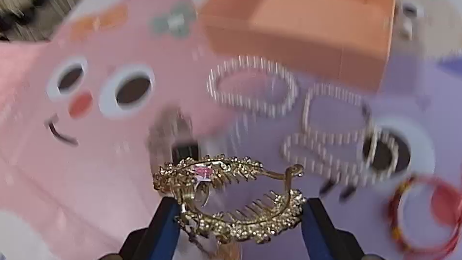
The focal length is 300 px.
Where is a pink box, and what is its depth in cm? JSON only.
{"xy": [319, 18], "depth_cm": 29.5}
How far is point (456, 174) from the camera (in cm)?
19.0
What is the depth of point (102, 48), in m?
0.35
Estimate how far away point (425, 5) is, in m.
0.29
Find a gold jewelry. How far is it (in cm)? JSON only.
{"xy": [265, 218], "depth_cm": 11.8}
